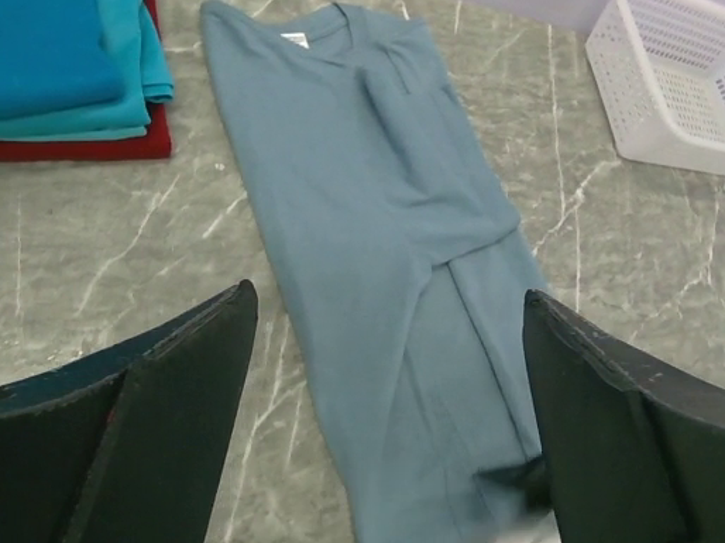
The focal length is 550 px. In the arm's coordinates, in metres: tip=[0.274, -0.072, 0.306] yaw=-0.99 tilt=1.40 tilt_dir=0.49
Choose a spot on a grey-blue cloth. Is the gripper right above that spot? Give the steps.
Grey-blue cloth: at (404, 265)
Spot straight below the gripper: (215, 439)
Gap right in the image ≈ 0.139 m
Gap up in the image ≈ 0.160 m
Image right, in the arm's axes = (cos(yaw), sin(yaw)) = (cos(-0.99), sin(-0.99)) = (0.549, -0.836)
Image up, in the arm's axes = (-sin(yaw), cos(yaw)) = (0.836, 0.549)
Move = gap right · image right + gap up · image up = 0.139 · (0.549, -0.836) + 0.160 · (0.836, 0.549) = (0.210, -0.028) m
New position = tip + move = (0.274, -0.072) + (0.210, -0.028) = (0.484, -0.100) m
Distance to move = √(0.210² + (-0.028)²) = 0.212 m
Lined up (within 0.02 m)? 0.212 ≥ 0.02, so no
